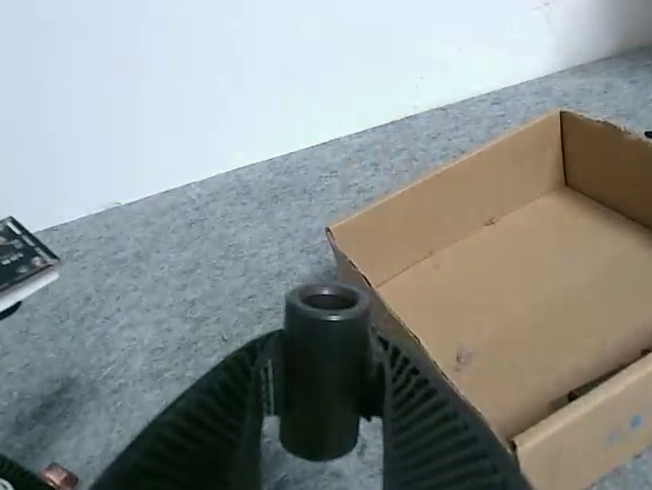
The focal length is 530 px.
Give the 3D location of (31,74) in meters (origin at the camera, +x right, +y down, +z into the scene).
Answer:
(-0.223, -0.129, 0.414)

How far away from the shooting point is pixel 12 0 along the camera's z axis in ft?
1.253

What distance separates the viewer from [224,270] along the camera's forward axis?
35.6 centimetres

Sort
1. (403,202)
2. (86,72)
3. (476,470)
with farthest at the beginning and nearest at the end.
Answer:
(86,72) → (403,202) → (476,470)

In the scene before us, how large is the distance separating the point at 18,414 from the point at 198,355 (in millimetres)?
108

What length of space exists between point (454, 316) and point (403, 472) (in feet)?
0.607

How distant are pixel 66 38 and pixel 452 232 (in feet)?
1.037

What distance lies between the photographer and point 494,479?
8.2 cm

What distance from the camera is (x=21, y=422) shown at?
30.0 centimetres

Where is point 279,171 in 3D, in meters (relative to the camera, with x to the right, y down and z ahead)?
(-0.038, -0.061, 0.442)

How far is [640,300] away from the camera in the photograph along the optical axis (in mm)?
235

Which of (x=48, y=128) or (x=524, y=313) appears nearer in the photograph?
(x=524, y=313)

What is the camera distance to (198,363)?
0.950 feet

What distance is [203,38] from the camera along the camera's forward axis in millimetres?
407

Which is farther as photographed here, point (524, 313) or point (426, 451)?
point (524, 313)

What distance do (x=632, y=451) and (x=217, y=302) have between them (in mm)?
232

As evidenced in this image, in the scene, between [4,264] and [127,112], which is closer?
[4,264]

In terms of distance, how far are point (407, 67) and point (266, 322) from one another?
250mm

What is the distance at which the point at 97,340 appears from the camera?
1.109ft

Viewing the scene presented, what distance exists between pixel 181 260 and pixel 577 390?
26.9 centimetres

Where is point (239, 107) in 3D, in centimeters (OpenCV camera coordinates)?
(-7.1, -11.2, 43.9)

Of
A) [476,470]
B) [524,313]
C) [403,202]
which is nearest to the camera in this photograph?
[476,470]

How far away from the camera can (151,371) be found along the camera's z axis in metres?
0.297
